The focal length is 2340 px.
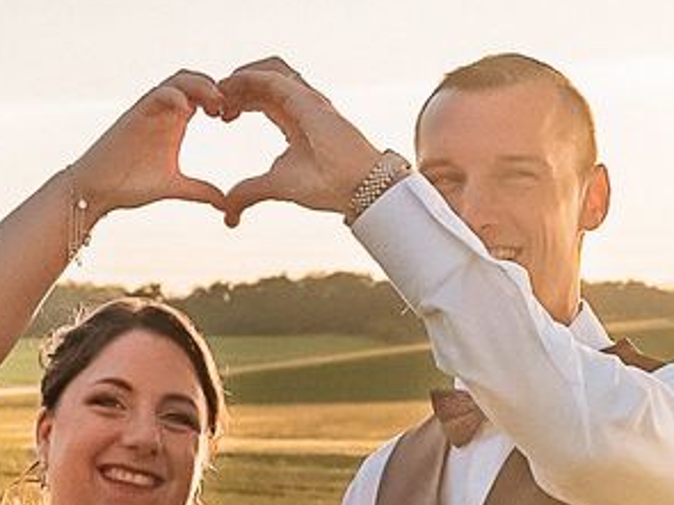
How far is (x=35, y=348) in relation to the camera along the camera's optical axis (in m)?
4.26

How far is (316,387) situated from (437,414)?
83.6ft

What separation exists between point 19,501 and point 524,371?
136 centimetres

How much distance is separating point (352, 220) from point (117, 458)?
913 millimetres

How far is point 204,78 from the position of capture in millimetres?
3455

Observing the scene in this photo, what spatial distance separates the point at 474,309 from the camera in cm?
326

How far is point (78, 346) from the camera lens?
416cm

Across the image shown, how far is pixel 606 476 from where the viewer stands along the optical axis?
348cm

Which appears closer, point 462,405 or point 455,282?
point 455,282

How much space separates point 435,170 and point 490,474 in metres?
0.52

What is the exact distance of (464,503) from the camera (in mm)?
3891

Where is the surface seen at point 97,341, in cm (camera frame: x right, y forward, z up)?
(-42, 414, -16)

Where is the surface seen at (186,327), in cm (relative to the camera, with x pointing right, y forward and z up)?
(-27, 420, -13)

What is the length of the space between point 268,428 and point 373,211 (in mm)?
20456

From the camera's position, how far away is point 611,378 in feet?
11.3

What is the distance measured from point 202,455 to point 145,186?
30.4 inches

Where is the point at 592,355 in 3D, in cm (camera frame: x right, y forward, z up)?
(38, 347, -15)

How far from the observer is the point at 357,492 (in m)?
4.21

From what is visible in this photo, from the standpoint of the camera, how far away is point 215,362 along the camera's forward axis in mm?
4270

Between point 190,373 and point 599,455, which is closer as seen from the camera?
point 599,455
